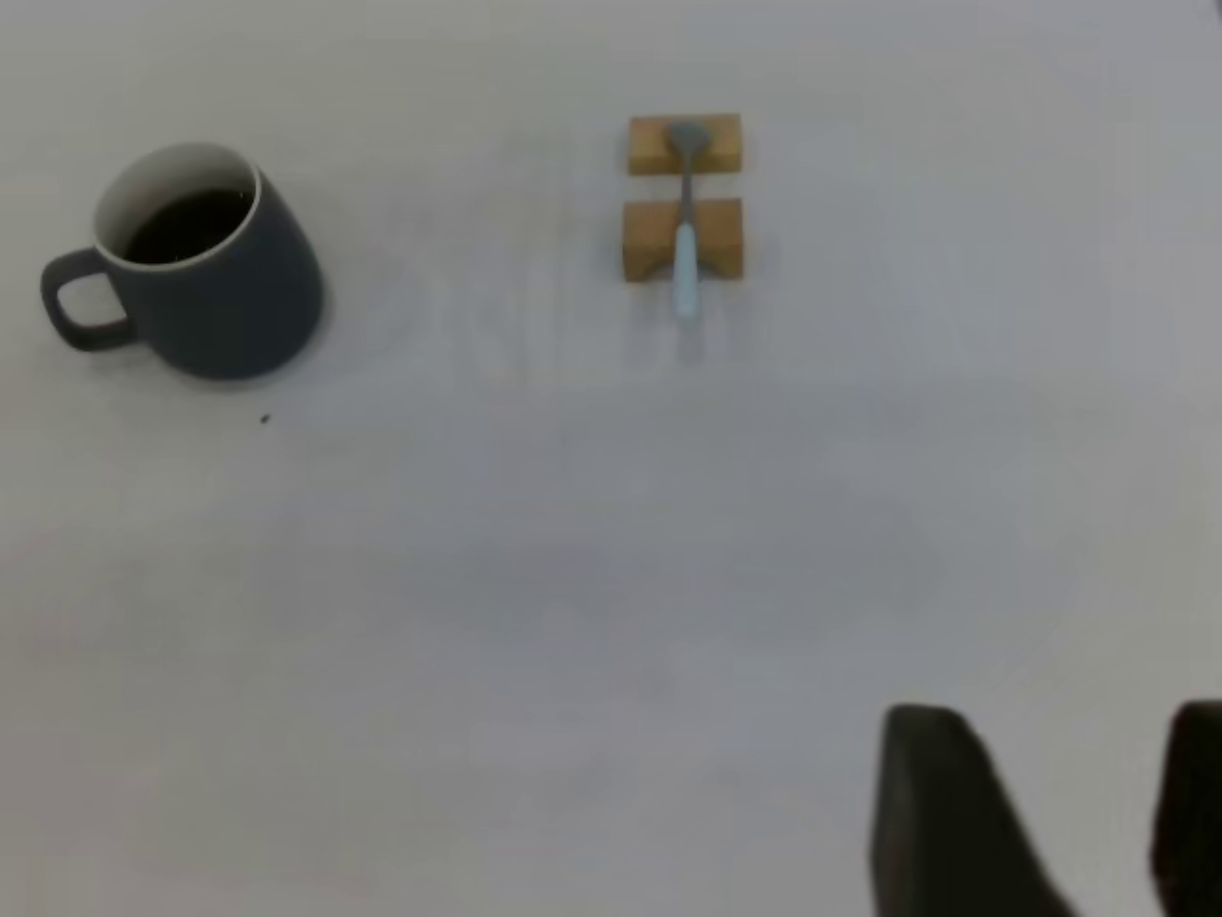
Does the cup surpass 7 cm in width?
Yes
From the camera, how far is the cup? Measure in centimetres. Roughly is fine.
54 cm
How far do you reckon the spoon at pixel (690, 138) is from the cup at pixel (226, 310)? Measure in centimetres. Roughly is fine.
26 cm
